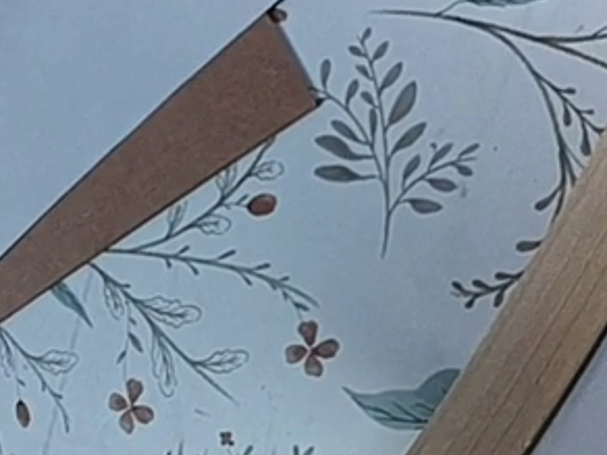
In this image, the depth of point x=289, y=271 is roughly 0.171 m.
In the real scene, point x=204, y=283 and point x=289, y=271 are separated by 0.024 m, point to point.
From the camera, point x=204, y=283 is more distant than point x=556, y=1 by 0.024 m.
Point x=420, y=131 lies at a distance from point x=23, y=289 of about 0.128 m.
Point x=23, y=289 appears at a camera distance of 0.206 m.
